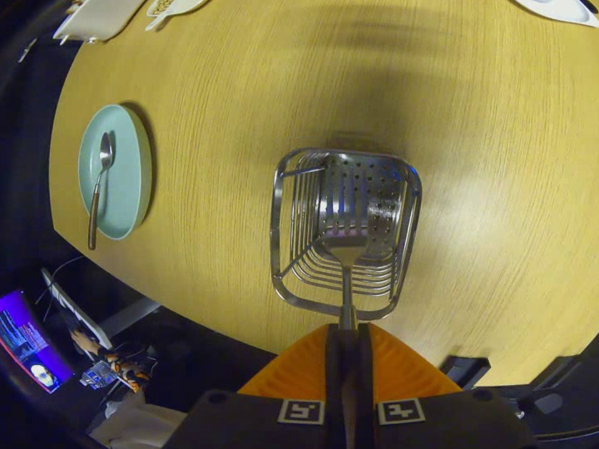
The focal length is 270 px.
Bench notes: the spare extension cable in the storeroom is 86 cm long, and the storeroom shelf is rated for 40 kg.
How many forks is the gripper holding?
The gripper is holding one fork.
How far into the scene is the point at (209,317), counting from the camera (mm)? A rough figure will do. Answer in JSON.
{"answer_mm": 349}
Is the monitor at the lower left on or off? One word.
On
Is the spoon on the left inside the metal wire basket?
No, the spoon is resting on the pale green dish.
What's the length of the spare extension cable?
The spare extension cable is 86 cm long.
